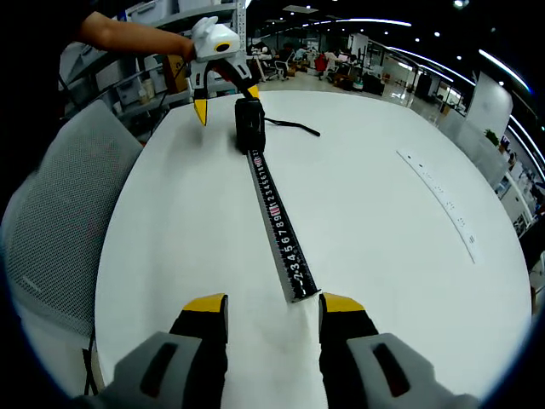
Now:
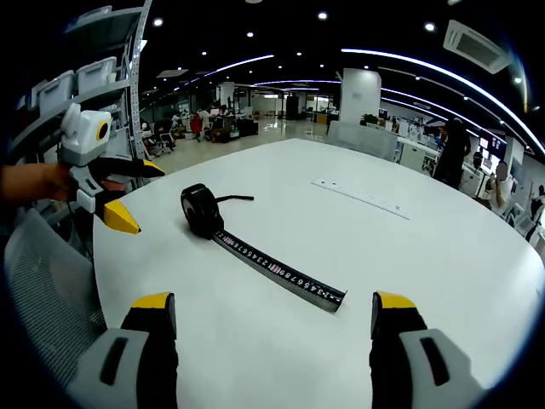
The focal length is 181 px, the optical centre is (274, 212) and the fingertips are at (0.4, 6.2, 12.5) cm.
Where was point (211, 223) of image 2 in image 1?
[252, 139]
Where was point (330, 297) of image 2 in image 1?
[299, 281]
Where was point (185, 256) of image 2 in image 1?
[212, 160]
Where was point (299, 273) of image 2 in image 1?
[291, 230]
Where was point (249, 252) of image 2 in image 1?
[266, 181]
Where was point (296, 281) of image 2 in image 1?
[282, 237]
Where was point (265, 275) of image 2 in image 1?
[261, 211]
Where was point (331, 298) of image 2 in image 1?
[299, 285]
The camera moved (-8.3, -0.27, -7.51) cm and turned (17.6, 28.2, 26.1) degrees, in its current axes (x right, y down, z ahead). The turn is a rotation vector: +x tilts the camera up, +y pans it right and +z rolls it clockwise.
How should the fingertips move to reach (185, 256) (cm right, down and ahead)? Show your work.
Same point in image 1: (212, 160)
Lens distortion: noticeable, but triangulation still works here
With the camera's turn undone = (212, 160) rotated by (-17.6, -28.2, -26.1) degrees = (73, 278)
Disparity in x = 73 − 185 = -112 px
Pixels from centre = 73 − 274 = -201 px
Depth = (focal length × move right − pixels from centre × move ahead) / disparity = (181 × (-8.3) − (-201) × (-7.51)) / (-112) = (-1502.3 − 1509.51) / (-112) = -3011.81 / (-112) = 26.9 cm
Right of the camera ≈ -14.9 cm
Down from the camera ≈ 7.3 cm
From the fingertips = (right, down, depth) − fingertips = (-14.9, 7.3, 26.9) − (0.4, 6.2, 12.5) = (-15.3, 1.1, 14.4) cm
Between the fingers? no
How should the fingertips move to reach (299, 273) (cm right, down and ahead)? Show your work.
Same point in image 1: (291, 230)
Lens distortion: small
With the camera's turn undone = (291, 230) rotated by (-17.6, -28.2, -26.1) degrees = (220, 304)
Disparity in x = 220 − 299 = -79 px
Pixels from centre = 220 − 274 = -54 px
Depth = (focal length × move right − pixels from centre × move ahead) / disparity = (181 × (-8.3) − (-54) × (-7.51)) / (-79) = (-1502.3 − 405.54) / (-79) = -1907.84 / (-79) = 24.1 cm
Right of the camera ≈ 3.5 cm
Down from the camera ≈ 8.7 cm
From the fingertips = (right, down, depth) − fingertips = (3.5, 8.7, 24.1) − (0.4, 6.2, 12.5) = (3.1, 2.5, 11.6) cm
Between the fingers? no
